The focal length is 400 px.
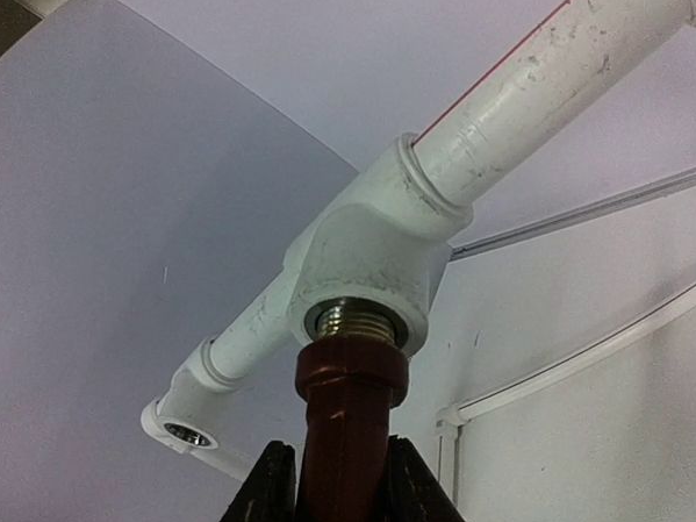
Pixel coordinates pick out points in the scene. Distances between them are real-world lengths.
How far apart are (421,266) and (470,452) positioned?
1.606 ft

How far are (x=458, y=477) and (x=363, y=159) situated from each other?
22.57 inches

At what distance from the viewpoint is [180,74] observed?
0.642 meters

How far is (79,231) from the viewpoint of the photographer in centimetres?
51.8

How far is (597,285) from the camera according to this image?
1.549 ft

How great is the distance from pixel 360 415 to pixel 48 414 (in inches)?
23.79

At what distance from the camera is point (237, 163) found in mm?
668

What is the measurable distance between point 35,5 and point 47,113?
0.670 metres

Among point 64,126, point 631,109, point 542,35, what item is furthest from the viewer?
point 64,126

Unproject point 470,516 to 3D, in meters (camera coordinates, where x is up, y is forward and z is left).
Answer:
(-0.322, 0.420, -0.155)

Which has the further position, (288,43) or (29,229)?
(288,43)

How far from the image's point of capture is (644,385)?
338 millimetres

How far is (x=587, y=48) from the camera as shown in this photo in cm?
7.4

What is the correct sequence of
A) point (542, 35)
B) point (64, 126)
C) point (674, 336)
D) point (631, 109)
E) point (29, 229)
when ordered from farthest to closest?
point (64, 126) > point (29, 229) > point (631, 109) > point (674, 336) > point (542, 35)

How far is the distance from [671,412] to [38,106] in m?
0.967

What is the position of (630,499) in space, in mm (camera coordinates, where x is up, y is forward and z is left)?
(-232, 275, -276)

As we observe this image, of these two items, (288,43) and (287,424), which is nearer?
(288,43)

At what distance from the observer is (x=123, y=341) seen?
52.5cm

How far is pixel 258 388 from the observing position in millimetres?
617

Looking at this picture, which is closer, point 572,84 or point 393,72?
point 572,84

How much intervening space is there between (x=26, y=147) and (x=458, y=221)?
691 mm

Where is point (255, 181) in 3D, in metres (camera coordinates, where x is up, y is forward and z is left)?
(0.138, 0.679, 0.162)

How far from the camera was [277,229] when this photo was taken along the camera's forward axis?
0.683 m
